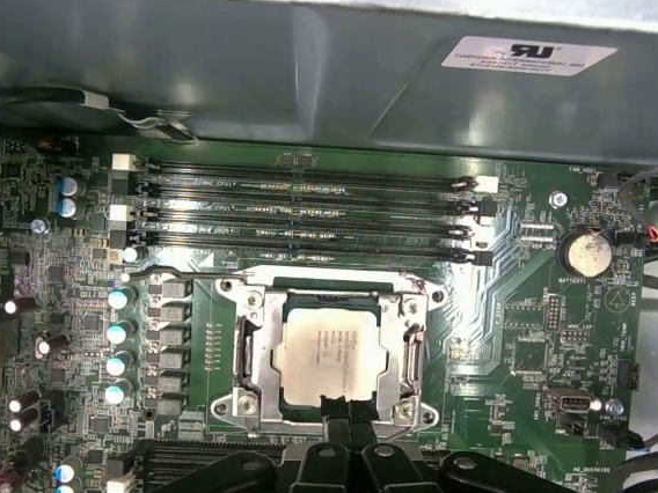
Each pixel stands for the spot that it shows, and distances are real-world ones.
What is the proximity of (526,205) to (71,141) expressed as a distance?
0.673 feet

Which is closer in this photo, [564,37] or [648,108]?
[564,37]

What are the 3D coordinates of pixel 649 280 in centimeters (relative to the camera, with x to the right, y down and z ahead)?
(15.9, 1.7, 22.9)

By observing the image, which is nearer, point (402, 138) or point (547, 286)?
point (402, 138)

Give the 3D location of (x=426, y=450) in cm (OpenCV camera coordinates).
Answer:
(4.5, 9.4, 21.1)

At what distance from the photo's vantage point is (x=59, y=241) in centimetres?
19.9

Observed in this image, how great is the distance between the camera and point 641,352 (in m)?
0.23

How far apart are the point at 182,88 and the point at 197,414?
5.60 inches

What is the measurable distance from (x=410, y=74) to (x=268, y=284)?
0.12 m

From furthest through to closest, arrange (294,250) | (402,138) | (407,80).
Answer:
1. (294,250)
2. (402,138)
3. (407,80)

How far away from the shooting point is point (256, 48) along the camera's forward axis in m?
0.10

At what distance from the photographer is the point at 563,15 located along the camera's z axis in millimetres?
55

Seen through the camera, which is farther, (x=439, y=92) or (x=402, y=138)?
(x=402, y=138)

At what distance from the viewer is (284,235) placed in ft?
0.67

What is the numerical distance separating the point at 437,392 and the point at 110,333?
5.82 inches

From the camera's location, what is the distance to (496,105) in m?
0.13

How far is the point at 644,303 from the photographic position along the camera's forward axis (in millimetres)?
231

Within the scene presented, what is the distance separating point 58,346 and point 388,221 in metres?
0.15

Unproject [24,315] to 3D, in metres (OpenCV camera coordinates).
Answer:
(-0.135, 0.031, 0.200)

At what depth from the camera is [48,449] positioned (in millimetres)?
203

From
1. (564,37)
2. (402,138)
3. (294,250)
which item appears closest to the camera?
(564,37)

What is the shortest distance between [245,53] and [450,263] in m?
0.14

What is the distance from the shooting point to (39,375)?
7.93 inches
